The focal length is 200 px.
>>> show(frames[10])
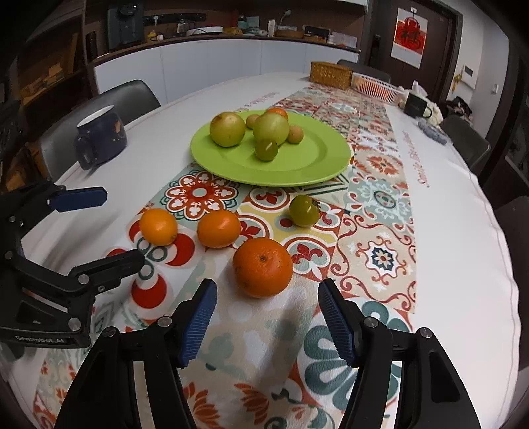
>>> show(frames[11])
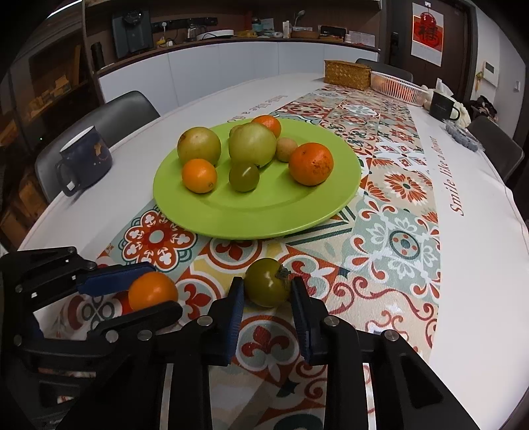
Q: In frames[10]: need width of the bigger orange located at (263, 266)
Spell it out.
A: Four centimetres.
